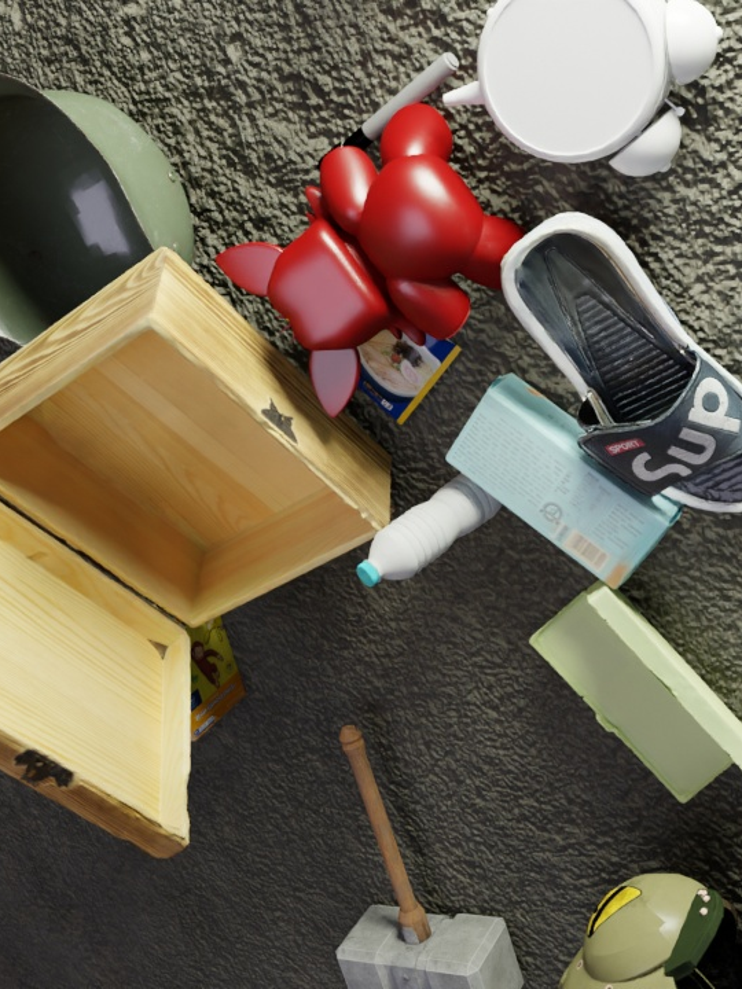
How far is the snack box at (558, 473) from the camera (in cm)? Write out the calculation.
Edge pixels: (473, 410), (654, 548)
Real span ≈ 17.6 cm
Span in pixels = sqrt((654 - 473)^2 + (548 - 410)^2) = 228 px
Focal length ≈ 1260 px
Distance from the camera = focal length * real span / span in pixels = 1260 * 17.6 / 228 = 97.3 cm
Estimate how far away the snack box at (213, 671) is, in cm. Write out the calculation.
Edge pixels: (214, 618), (217, 723)
Real span ≈ 10.3 cm
Span in pixels = sqrt((217 - 214)^2 + (723 - 618)^2) = 105 px
Distance from the camera = focal length * real span / span in pixels = 1260 * 10.3 / 105 = 123.6 cm
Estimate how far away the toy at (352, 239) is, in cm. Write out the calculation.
Edge pixels: (231, 283), (445, 122)
Real span ≈ 19.8 cm
Span in pixels = sqrt((445 - 231)^2 + (283 - 122)^2) = 268 px
Distance from the camera = focal length * real span / span in pixels = 1260 * 19.8 / 268 = 93.1 cm
